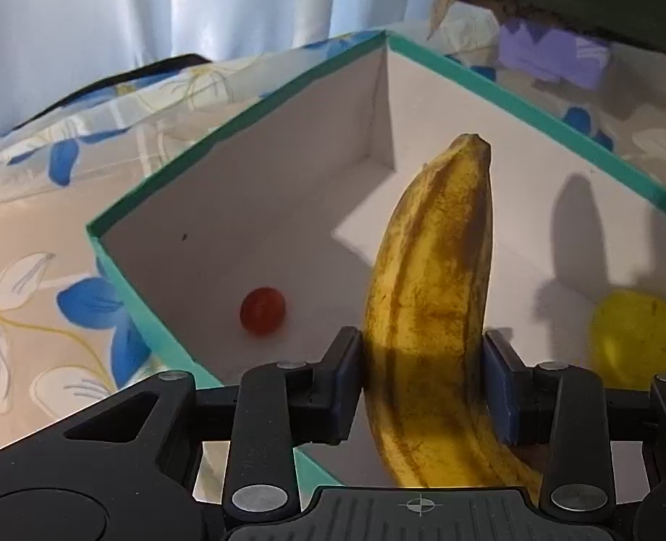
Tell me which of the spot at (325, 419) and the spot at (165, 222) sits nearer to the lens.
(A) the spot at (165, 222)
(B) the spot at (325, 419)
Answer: B
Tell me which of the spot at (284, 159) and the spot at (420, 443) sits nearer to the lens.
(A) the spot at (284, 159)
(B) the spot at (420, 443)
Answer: B
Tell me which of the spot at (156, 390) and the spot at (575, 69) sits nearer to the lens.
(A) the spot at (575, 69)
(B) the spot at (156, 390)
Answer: B
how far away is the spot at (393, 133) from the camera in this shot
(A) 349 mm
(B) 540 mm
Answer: A
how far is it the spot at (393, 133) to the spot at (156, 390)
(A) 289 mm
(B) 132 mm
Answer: A
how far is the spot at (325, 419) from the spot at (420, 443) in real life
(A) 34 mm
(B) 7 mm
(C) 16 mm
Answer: A
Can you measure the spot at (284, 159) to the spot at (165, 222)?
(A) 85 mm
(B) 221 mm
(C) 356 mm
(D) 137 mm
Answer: A
